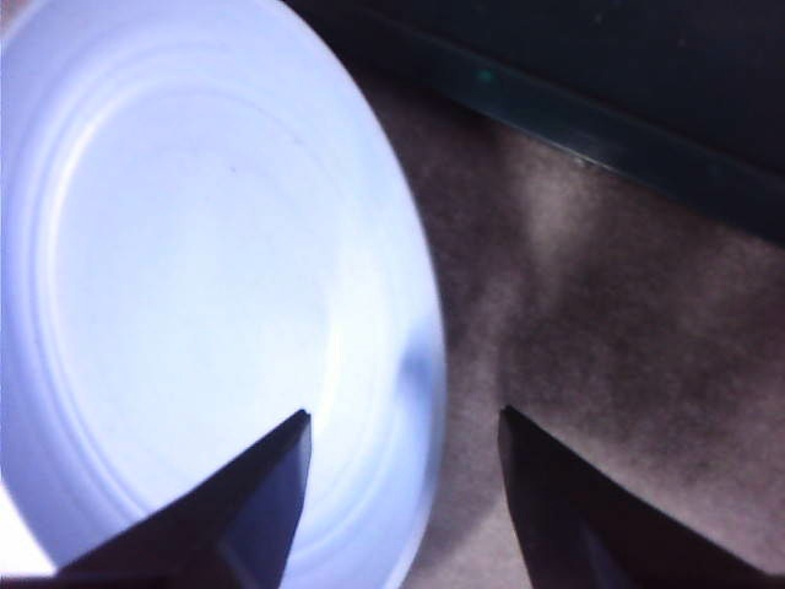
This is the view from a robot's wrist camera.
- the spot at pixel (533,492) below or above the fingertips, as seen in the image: below
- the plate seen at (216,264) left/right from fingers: left 0.055 m
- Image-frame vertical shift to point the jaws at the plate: up
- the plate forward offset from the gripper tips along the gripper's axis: 0.050 m
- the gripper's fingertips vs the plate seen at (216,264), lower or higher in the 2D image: lower
